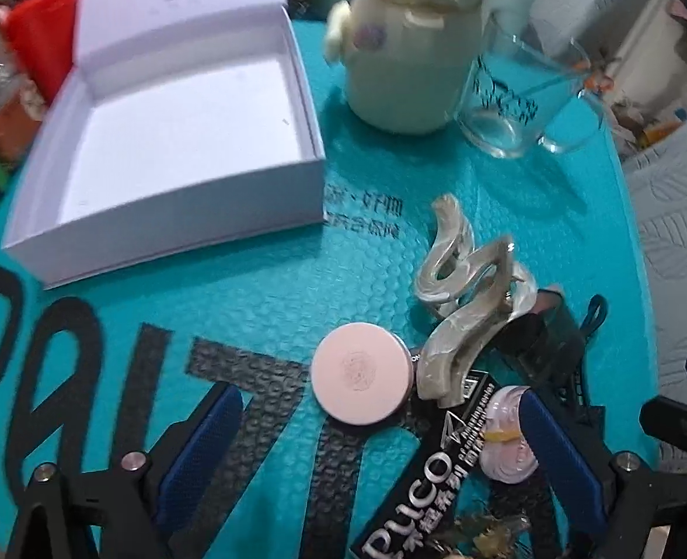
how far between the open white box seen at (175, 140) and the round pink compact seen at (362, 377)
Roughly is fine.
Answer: 240 mm
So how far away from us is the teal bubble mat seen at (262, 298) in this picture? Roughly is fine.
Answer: 211 mm
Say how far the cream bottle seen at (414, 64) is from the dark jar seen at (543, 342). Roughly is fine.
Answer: 189 mm
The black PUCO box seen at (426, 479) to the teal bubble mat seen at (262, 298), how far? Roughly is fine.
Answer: 136 mm
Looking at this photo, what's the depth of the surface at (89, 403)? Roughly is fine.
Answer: 176 mm
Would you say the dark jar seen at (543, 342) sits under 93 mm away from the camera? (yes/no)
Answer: no
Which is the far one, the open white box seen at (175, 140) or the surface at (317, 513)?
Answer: the open white box seen at (175, 140)
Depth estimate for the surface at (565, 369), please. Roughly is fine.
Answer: 173 mm
